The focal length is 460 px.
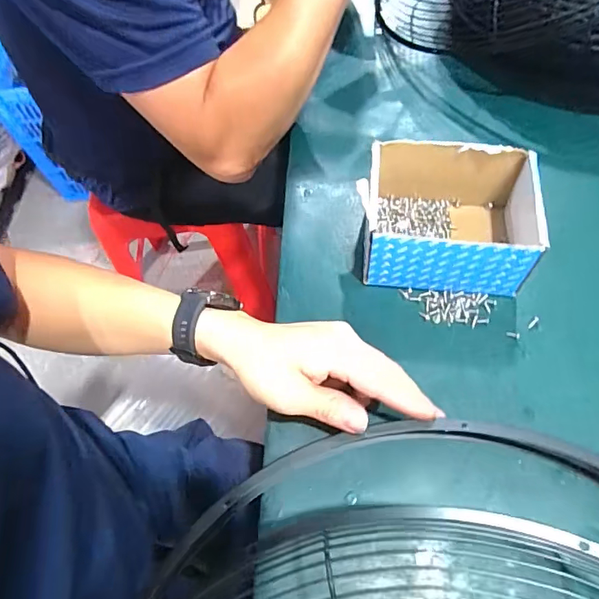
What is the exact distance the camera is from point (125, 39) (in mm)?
411

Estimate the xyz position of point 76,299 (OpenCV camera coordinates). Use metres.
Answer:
(-0.181, 0.000, 0.370)

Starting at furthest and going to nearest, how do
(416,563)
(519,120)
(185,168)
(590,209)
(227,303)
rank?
(185,168), (519,120), (590,209), (227,303), (416,563)

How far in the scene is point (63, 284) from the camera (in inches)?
14.75

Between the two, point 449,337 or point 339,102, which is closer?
point 449,337

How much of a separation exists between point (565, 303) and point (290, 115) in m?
0.32

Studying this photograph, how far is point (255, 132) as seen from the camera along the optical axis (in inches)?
18.34

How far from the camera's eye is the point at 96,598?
32.9 centimetres

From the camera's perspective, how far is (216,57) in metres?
0.46

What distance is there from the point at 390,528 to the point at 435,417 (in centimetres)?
8.3

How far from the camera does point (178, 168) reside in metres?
0.72

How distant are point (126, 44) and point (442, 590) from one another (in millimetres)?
503

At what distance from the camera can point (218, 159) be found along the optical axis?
47.2 centimetres

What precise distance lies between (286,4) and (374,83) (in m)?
0.14

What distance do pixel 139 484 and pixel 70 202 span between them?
1.37 meters

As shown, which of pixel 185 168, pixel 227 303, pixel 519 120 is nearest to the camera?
pixel 227 303

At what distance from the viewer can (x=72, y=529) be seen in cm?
33.3

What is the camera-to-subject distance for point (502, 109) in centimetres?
50.7

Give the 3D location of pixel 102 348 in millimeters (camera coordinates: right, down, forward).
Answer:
(-166, 42, 384)

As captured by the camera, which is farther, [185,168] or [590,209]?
[185,168]

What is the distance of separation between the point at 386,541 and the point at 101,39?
481 mm

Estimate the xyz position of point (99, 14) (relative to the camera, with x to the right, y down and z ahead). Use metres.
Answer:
(-0.174, -0.248, 0.397)
